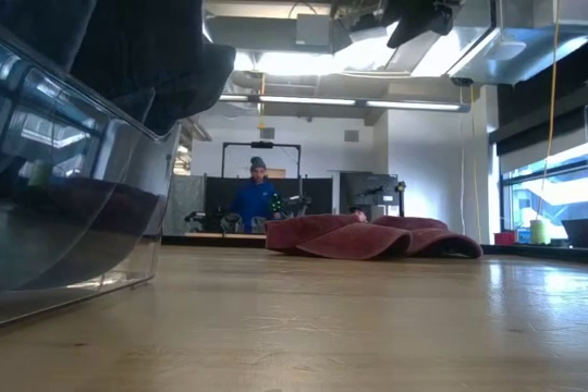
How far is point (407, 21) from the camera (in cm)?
46.3
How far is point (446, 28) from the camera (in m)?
0.489
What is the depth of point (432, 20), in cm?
45.4
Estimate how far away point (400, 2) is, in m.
0.410
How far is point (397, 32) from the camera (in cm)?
46.3
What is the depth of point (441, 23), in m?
0.468
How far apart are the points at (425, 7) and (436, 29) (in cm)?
6.0
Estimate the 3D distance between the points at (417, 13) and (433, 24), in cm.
2.6
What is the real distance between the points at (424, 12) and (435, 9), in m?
0.013
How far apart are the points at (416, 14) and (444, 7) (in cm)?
4.9
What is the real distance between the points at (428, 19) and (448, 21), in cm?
4.2
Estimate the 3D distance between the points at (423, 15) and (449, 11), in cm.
4.5
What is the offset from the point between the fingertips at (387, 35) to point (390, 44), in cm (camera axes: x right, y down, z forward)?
0.9, 0.3, 1.9
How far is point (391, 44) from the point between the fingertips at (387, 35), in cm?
2.1
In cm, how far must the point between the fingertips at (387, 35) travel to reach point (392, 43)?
2.1
